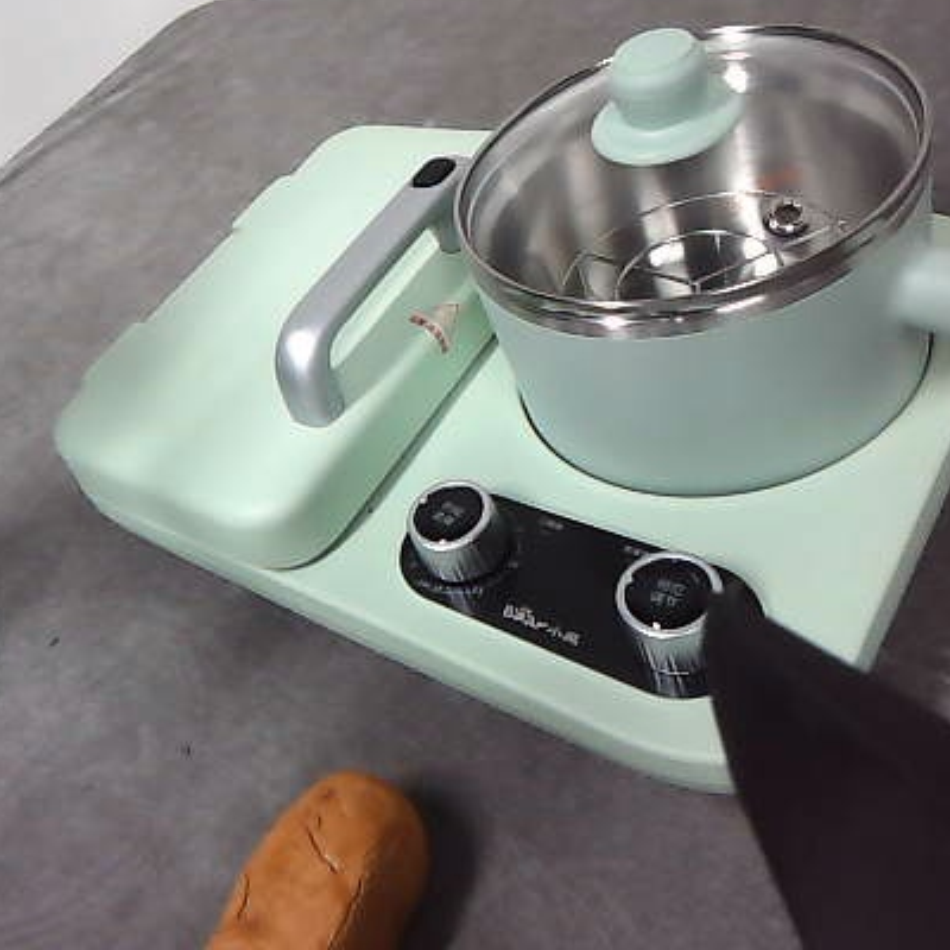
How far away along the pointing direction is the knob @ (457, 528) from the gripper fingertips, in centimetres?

23.2 centimetres.

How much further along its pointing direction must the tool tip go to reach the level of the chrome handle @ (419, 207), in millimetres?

337 millimetres.

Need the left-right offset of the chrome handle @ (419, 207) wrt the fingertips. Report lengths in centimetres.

3.0 centimetres right.

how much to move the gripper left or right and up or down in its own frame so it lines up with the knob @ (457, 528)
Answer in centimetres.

3.9 centimetres right and 11.7 centimetres down.

